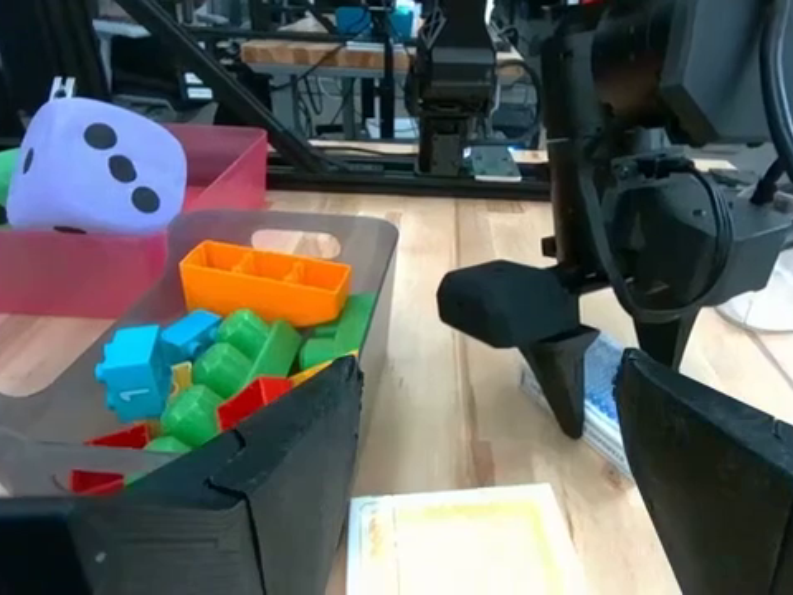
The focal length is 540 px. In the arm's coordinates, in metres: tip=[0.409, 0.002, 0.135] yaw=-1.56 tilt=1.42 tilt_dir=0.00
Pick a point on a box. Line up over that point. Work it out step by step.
Box: pixel (45, 273)
Where the gripper would land: below the picture
Gap right in the picture ≈ -0.268 m
Gap up in the picture ≈ 0.222 m
Picture right, in the arm's axes = (cos(yaw), sin(yaw)) = (cos(-1.56), sin(-1.56)) = (0.011, -1.000)
Picture up, in the arm's axes = (-sin(yaw), cos(yaw)) = (1.000, 0.011)
Move = gap right × picture right + gap up × picture up = -0.268 × (0.011, -1.000) + 0.222 × (1.000, 0.011) = (0.219, 0.270) m
Goal = tip + move = (0.409, 0.002) + (0.219, 0.270) = (0.628, 0.272) m
Distance to move = √(0.219² + 0.270²) = 0.348 m
Lined up before moving (within 0.02 m)? 0.348 ≥ 0.02, so no
